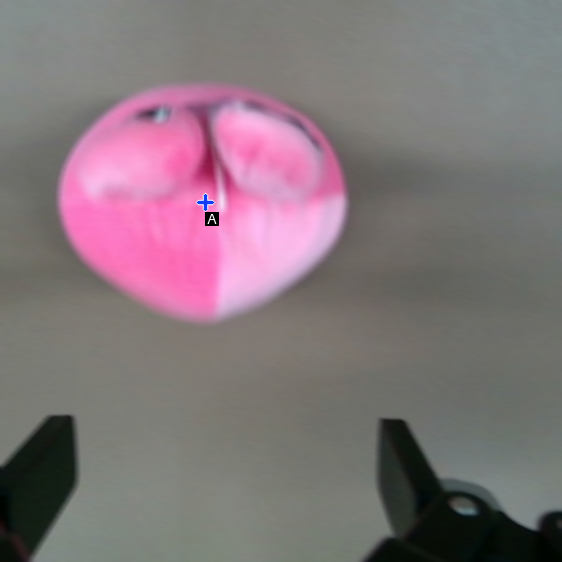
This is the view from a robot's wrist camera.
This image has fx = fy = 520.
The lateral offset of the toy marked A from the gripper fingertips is 2 centimetres left.
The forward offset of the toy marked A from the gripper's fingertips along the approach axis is 10 centimetres.
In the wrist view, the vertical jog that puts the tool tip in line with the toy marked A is 7 centimetres up.
